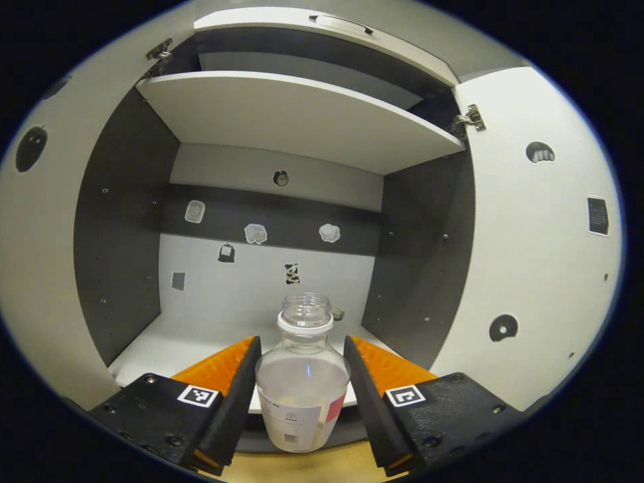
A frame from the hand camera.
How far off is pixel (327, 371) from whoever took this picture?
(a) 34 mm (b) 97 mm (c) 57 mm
(b) 97 mm
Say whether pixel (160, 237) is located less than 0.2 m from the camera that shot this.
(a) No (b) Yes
(a) No
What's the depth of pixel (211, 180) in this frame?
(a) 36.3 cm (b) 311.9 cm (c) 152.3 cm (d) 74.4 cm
(a) 36.3 cm
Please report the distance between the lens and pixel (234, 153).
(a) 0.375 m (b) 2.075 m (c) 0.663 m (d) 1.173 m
(a) 0.375 m
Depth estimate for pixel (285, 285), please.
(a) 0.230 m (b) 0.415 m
(b) 0.415 m
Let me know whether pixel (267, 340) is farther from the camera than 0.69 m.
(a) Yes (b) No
(b) No
